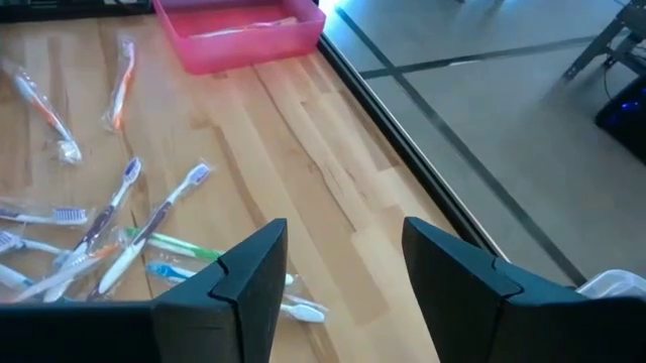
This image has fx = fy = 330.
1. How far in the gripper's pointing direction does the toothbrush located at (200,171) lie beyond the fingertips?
~28.6 centimeters
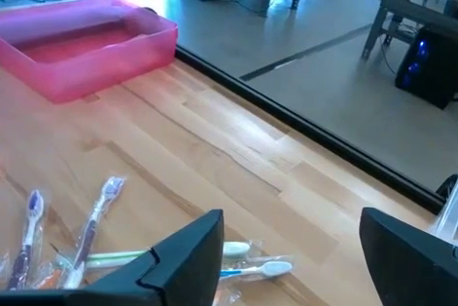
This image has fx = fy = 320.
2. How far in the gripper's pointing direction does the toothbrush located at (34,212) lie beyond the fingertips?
~19.3 centimeters
